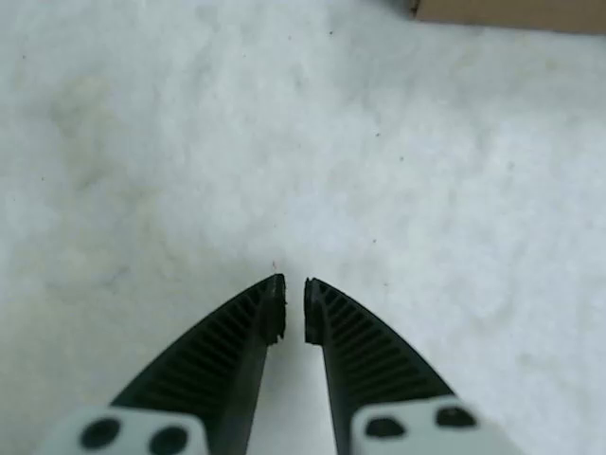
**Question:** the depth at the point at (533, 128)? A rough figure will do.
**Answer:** 165 mm.

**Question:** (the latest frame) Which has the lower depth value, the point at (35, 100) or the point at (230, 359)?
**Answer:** The point at (230, 359).

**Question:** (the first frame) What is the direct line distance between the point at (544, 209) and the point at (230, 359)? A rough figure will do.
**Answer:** 131 mm.

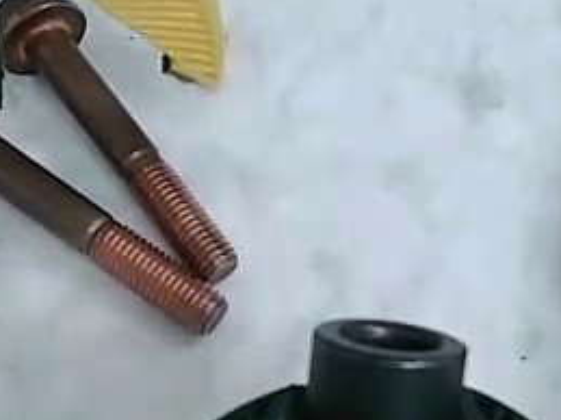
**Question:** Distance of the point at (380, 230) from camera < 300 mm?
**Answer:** Yes.

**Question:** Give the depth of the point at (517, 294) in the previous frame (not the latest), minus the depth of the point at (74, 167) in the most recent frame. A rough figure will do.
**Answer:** -43 mm.

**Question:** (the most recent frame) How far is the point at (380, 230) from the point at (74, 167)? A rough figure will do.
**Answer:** 62 mm.

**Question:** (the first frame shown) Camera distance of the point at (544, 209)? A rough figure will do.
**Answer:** 162 mm.

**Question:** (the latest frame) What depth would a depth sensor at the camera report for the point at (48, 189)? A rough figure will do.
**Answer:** 189 mm.

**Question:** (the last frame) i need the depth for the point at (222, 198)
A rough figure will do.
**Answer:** 203 mm.

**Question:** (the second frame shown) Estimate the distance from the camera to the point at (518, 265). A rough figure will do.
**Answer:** 195 mm.

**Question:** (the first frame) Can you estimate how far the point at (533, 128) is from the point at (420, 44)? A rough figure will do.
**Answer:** 54 mm.

